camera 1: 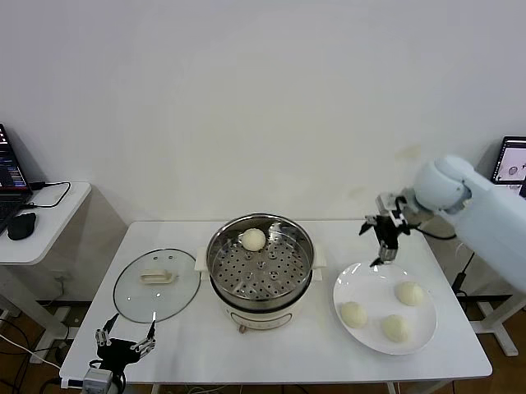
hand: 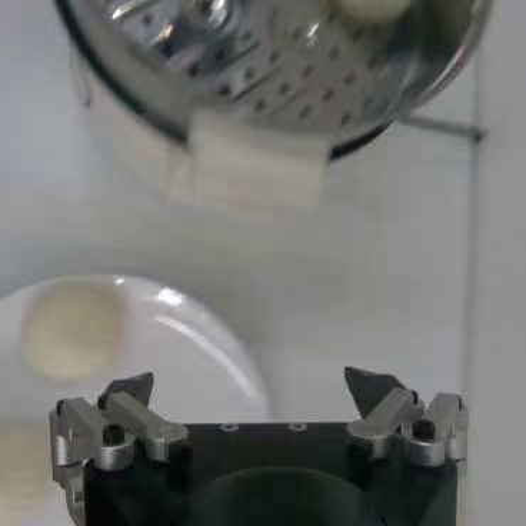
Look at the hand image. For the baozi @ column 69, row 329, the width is 8.5 centimeters.
